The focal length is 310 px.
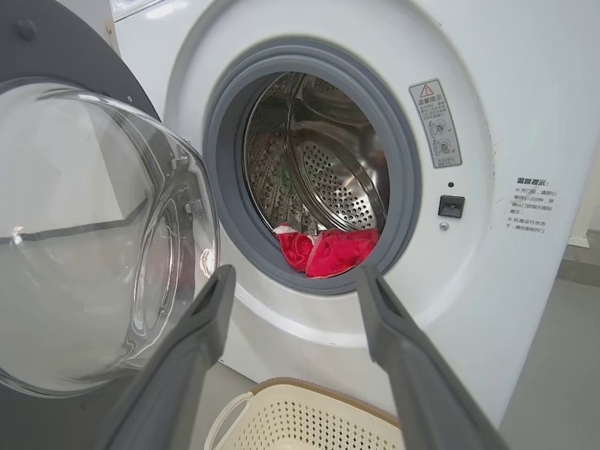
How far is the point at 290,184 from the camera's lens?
854mm

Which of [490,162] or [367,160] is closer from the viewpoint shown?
[490,162]

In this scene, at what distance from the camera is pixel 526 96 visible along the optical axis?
24.8 centimetres

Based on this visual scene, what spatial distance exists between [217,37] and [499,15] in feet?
1.036

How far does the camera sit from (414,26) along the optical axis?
283 millimetres

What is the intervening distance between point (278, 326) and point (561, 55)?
48.0cm

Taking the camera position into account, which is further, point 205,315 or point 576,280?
point 576,280

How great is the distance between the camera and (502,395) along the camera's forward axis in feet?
1.124

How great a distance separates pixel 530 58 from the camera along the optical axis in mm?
239

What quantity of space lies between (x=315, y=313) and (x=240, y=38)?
0.397 metres

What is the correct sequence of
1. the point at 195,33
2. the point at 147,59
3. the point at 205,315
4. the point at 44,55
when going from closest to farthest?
1. the point at 205,315
2. the point at 44,55
3. the point at 195,33
4. the point at 147,59

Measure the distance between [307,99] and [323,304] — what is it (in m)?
0.520

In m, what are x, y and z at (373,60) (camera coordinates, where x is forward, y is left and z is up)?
(0.316, -0.071, 0.161)

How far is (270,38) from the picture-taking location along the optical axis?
0.368m

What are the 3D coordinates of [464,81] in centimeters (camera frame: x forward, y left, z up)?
(27.4, -13.9, 12.2)

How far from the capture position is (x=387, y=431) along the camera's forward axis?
1.471 feet

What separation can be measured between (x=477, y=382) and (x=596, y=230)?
1.164 metres

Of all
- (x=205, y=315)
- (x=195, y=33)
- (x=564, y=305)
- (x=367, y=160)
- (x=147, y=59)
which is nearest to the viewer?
(x=205, y=315)

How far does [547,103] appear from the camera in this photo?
0.242 m

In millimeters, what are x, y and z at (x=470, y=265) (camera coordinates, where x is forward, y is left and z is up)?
(321, -177, -43)

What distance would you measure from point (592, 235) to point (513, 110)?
3.905 feet

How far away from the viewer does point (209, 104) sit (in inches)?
17.96

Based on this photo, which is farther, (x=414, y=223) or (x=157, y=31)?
(x=157, y=31)
